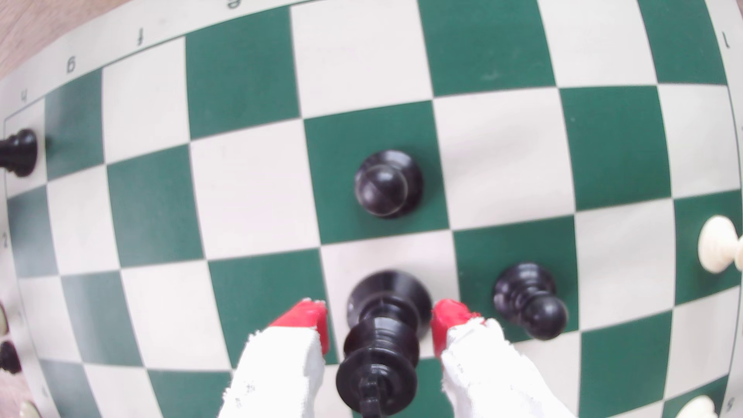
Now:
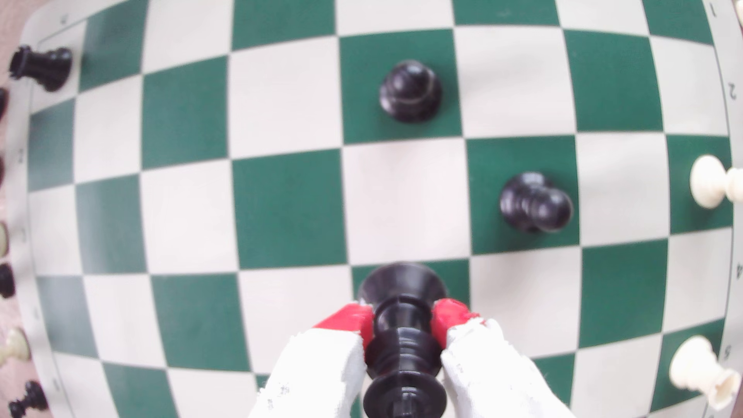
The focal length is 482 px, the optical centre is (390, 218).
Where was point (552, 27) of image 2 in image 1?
[546, 87]
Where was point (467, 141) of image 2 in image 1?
[454, 233]
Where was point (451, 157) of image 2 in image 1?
[437, 253]
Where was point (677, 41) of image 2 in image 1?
[687, 86]
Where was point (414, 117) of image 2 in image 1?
[393, 213]
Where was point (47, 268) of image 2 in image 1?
[45, 352]
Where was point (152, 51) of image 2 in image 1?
[112, 139]
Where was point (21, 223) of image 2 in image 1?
[17, 307]
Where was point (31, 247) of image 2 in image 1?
[29, 331]
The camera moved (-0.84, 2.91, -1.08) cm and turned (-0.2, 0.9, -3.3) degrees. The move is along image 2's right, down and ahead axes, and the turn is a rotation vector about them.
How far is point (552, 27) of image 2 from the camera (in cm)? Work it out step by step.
Match in image 1: (546, 87)
Lens distortion: too large to triangulate
Estimated depth ≈ 14.3 cm
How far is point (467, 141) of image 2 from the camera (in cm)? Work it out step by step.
Match in image 1: (454, 233)
Lens distortion: small
Without the rotation = (454, 233) rotated by (0.2, -0.9, 3.3) degrees = (445, 235)
Shift in y = 235 - 141 = 94 px
Pixels from centre = 235 - 218 = 17 px
Depth = (focal length * move down - pixels from centre * move ahead) / shift = (482 * 2.91 - 17 * (-1.08)) / 94 = (1402.62 - (-18.36)) / 94 = 1420.98 / 94 = 15.1 cm
